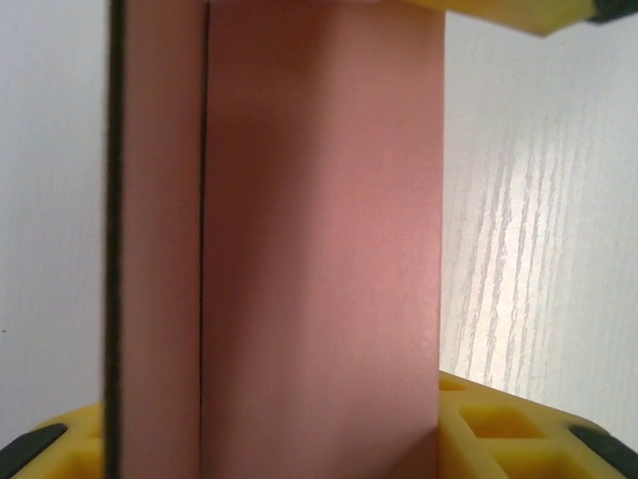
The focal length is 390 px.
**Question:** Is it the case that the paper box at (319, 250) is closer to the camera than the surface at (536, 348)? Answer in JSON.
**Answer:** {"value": true}

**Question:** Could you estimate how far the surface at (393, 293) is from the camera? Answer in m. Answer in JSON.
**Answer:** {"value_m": 0.065}

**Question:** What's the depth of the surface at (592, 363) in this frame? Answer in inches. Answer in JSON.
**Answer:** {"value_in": 6.4}

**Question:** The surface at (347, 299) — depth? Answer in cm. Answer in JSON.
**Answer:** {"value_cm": 6.4}

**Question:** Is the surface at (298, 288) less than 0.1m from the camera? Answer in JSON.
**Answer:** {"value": true}

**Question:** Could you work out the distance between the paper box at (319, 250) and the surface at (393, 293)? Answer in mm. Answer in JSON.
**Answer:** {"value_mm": 14}

